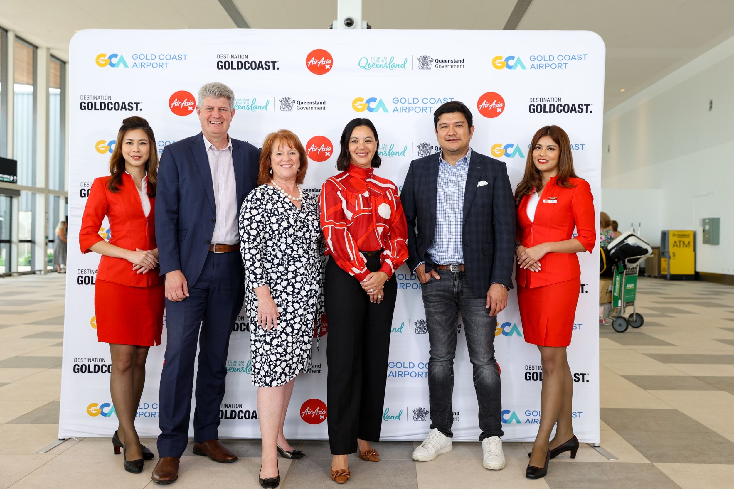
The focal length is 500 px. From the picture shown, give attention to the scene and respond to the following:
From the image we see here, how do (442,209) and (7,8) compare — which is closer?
(442,209)

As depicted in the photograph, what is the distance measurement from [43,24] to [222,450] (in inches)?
522

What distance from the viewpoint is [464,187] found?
9.21ft

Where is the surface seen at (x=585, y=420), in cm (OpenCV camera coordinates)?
(135, 108, 308)

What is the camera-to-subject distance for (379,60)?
3.11m

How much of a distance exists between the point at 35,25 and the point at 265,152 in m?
13.0

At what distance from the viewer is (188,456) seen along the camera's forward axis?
282 cm

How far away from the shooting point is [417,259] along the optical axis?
9.30ft

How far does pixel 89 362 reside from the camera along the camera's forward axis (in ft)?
10.2

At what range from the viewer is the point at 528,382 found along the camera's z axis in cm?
313

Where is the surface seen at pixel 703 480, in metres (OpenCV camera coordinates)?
(1.71, 1.20, 2.54)

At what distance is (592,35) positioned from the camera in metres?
3.05

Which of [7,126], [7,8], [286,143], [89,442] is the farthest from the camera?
[7,126]

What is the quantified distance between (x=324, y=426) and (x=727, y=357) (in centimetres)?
477

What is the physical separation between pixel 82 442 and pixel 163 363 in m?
0.77

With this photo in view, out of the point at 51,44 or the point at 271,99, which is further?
the point at 51,44

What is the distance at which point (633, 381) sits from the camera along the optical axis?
14.8 ft

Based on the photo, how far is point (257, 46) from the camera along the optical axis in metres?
3.11

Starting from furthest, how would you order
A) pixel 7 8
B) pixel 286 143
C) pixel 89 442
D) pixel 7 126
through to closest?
pixel 7 126 > pixel 7 8 > pixel 89 442 > pixel 286 143

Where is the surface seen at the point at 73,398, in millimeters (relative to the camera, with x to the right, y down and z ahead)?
(-1814, 951, 3088)

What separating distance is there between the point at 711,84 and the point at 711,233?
3.98 metres

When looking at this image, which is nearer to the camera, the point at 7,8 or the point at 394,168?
the point at 394,168

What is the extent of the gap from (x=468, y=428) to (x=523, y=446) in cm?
34
